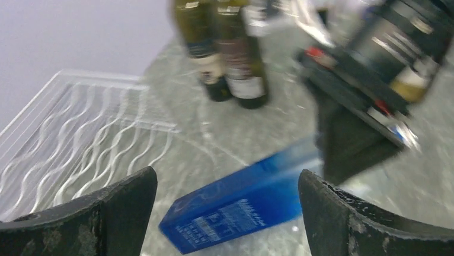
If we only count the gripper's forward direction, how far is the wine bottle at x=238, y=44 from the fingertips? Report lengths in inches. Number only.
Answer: 10.9
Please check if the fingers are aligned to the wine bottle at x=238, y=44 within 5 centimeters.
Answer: no
